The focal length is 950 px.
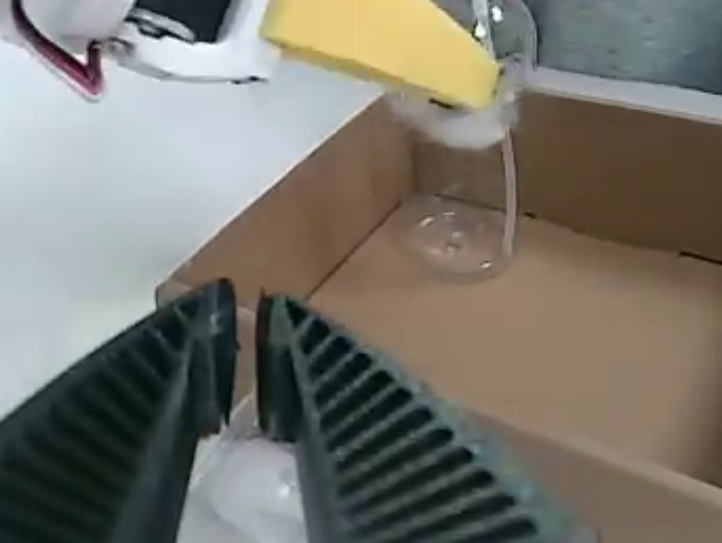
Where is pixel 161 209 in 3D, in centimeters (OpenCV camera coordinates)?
(-8.2, -2.5, 38.4)

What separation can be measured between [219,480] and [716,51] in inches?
13.57

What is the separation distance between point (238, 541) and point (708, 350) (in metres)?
0.158

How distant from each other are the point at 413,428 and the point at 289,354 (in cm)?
2.5

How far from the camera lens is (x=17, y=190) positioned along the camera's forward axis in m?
0.399

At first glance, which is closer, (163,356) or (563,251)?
(163,356)

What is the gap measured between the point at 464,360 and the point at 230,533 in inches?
3.68

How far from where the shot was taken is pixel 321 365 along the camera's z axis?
123mm

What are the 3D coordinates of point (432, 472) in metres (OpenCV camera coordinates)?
(0.007, 0.020, 0.100)

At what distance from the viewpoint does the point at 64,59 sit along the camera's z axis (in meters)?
0.166

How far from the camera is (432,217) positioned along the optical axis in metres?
0.365

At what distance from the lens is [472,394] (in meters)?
0.294

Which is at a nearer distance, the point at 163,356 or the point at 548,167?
the point at 163,356

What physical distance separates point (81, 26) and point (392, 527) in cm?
10.0

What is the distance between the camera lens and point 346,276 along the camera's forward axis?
336 mm

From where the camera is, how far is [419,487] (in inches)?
3.86

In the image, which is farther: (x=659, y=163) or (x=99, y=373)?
(x=659, y=163)

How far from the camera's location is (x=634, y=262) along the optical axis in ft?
1.139

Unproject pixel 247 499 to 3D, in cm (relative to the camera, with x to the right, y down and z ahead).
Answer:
(-3.1, 6.2, 26.2)

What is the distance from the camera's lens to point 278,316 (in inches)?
5.24

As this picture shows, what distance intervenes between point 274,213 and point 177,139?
0.504 ft
